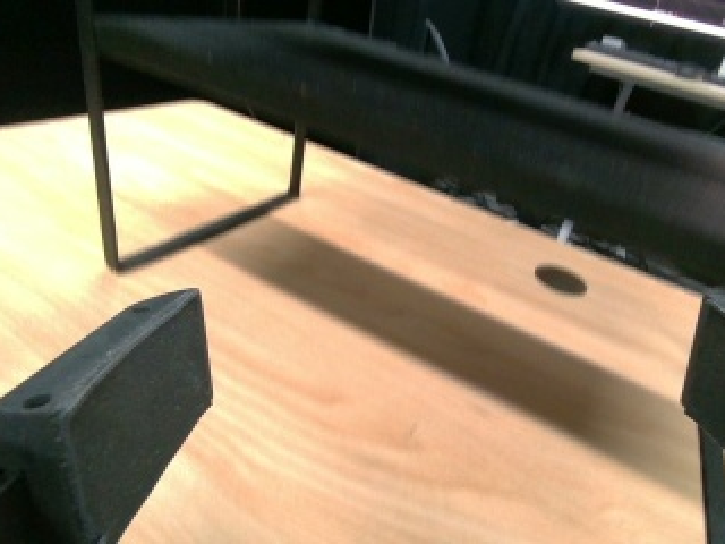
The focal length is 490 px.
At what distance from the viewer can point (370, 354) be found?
345 mm

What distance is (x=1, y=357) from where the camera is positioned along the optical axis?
0.983ft

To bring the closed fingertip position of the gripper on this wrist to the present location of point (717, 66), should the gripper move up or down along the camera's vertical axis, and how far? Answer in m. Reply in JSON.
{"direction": "up", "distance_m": 0.616}

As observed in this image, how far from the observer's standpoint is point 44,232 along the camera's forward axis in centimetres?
40.3

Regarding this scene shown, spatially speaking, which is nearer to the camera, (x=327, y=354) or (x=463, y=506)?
(x=463, y=506)

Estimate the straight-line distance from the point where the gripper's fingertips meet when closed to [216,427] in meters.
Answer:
0.208

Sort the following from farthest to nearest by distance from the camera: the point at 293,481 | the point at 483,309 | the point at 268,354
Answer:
the point at 483,309, the point at 268,354, the point at 293,481

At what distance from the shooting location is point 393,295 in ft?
1.346

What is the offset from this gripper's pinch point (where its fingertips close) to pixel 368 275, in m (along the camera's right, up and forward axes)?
(-0.012, 0.004, 0.316)

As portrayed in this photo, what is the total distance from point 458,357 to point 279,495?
0.163 meters

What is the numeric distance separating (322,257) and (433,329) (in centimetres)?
12.3

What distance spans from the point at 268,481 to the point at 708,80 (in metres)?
1.445

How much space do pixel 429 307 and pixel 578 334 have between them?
0.428ft

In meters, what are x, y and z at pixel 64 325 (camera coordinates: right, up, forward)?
(-0.186, -0.034, 0.323)

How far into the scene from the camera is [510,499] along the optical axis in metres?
0.266

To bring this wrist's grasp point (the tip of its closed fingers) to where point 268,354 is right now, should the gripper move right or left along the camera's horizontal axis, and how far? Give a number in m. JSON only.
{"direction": "left", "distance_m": 0.079}

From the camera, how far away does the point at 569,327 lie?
411 mm

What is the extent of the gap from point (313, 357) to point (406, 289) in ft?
0.382

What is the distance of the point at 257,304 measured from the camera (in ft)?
1.220

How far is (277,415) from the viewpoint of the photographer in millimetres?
292

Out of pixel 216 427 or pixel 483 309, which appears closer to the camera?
pixel 216 427

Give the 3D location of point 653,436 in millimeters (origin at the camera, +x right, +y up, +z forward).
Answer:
(196, -111, 316)

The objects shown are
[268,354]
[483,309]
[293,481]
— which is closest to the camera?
[293,481]

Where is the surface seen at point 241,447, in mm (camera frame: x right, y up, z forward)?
(-65, -95, 270)

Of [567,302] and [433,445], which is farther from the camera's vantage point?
[567,302]

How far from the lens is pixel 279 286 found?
39.5cm

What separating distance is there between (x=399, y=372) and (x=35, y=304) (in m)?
0.243
